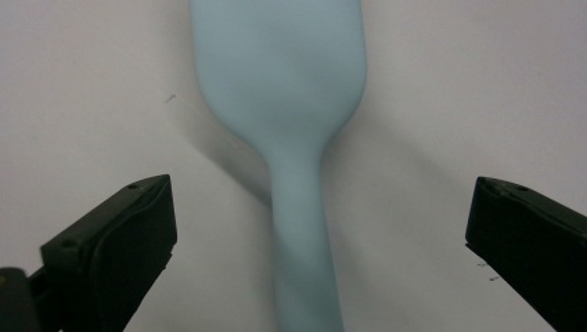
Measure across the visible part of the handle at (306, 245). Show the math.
Physical size ≈ 2.2 cm
Edges: (275, 250), (329, 243)
Apparent size = √((329 - 275)² + (250 - 243)²) = 54 px
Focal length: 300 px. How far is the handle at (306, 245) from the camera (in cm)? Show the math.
Depth = focal length × physical size / apparent size = 300 × 2.2 / 54 = 12.2 cm
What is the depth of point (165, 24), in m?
0.154
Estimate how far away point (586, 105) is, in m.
0.175
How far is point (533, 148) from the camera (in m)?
0.168
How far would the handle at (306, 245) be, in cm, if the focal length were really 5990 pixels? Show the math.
Depth = focal length × physical size / apparent size = 5990 × 2.2 / 54 = 244.0 cm
